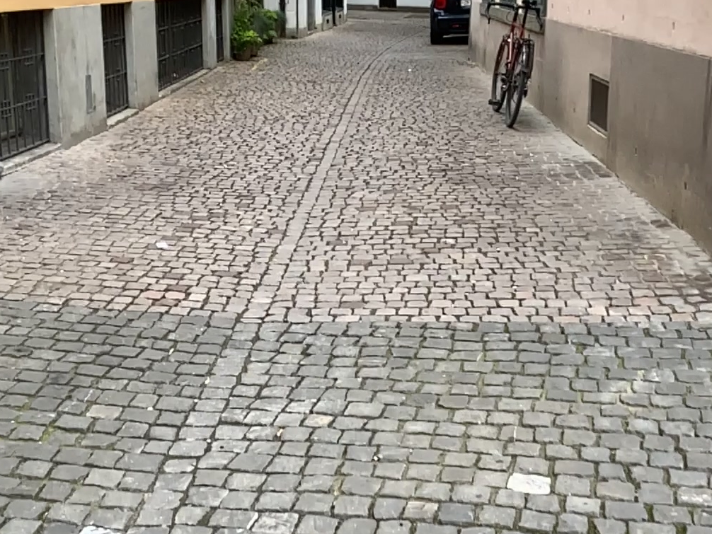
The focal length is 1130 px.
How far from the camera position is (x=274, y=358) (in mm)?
4142

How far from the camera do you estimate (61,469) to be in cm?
318

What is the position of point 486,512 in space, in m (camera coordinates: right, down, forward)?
(0.34, 0.64, 2.96)

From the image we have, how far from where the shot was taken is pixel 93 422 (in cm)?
352

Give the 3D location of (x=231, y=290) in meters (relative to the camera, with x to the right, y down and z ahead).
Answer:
(-0.55, 0.10, 4.97)

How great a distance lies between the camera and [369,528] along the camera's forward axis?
2884mm

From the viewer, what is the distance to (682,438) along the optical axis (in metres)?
3.38

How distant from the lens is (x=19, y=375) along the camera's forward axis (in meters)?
3.87

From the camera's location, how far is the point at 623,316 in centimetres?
453

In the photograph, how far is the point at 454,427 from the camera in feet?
11.5

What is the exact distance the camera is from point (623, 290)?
15.9 ft
